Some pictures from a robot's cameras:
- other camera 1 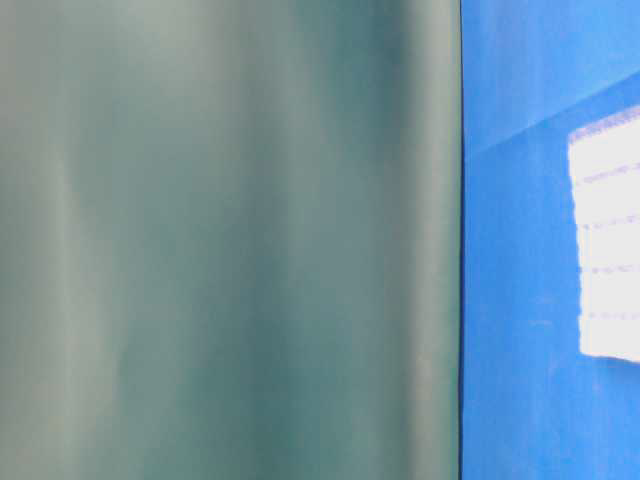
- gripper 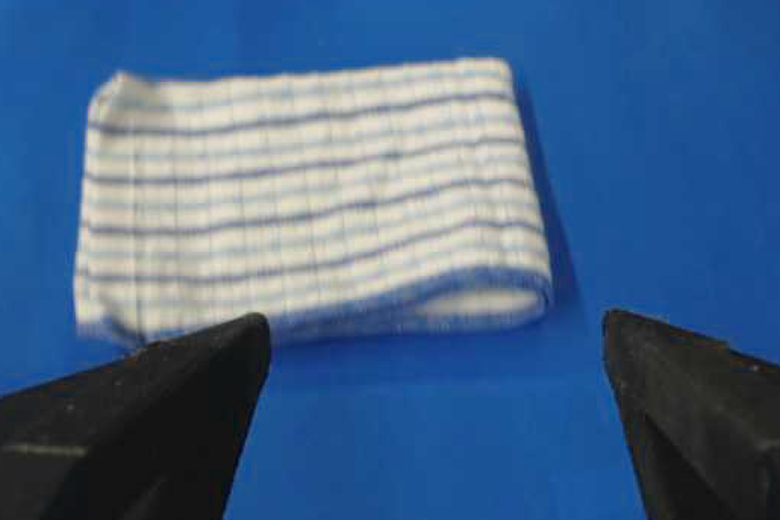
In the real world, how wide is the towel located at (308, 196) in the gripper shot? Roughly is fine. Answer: about 18 centimeters
